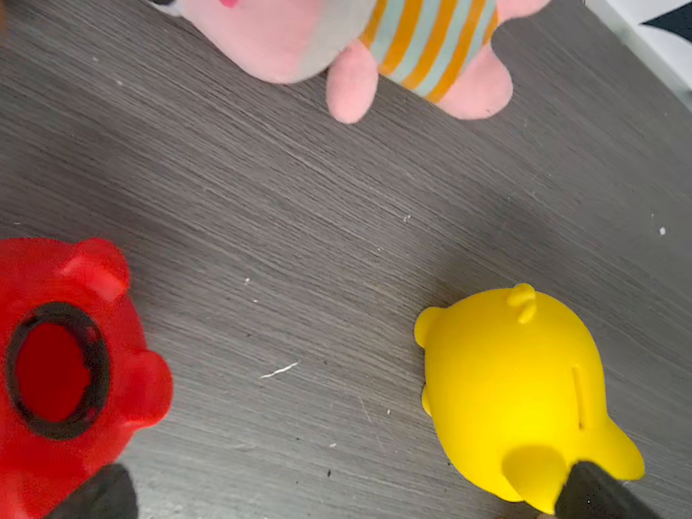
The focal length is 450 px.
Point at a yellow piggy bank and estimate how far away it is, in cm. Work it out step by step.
Pixel: (513, 397)
Edges: (437, 433), (601, 365)
Size in pixels = √((601 - 437)² + (433 - 365)²) = 178 px
Actual size ≈ 9.8 cm
Distance = focal length · actual size / size in pixels = 450 · 9.8 / 178 = 24.8 cm
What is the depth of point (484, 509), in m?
0.34
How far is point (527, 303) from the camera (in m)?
0.26
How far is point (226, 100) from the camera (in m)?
0.26
